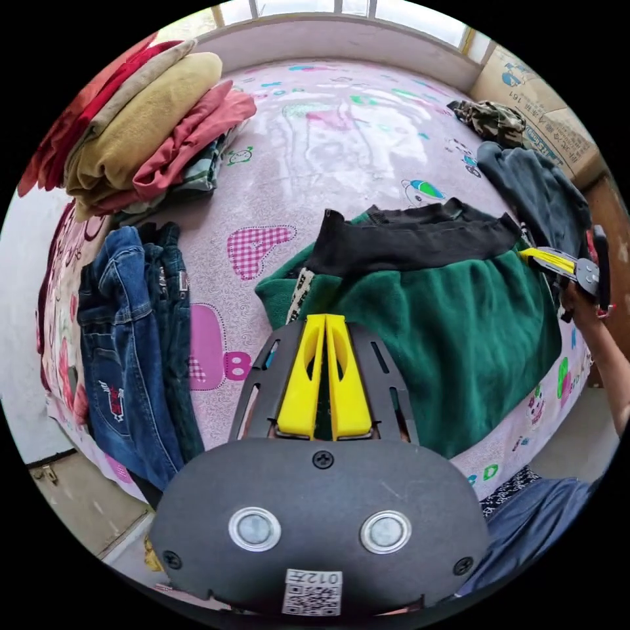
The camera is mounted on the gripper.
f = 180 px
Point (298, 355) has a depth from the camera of 4 inches.
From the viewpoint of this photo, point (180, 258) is 9 inches away.
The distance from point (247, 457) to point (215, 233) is 12 inches.
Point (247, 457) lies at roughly 2 inches from the camera.
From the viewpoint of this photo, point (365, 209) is 10 inches away.
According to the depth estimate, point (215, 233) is 9 inches from the camera.
